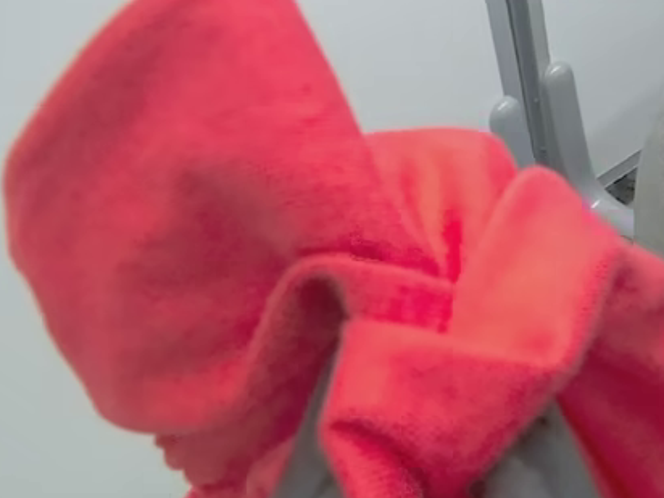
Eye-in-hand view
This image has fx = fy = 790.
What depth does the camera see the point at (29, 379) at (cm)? Approximately 58.1cm
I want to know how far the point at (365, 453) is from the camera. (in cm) Approximately 7.1cm
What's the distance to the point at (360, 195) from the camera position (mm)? Approximately 86mm
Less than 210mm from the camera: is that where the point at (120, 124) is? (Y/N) Y
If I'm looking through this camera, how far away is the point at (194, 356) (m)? Approximately 0.100m
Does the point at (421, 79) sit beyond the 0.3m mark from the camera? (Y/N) Y
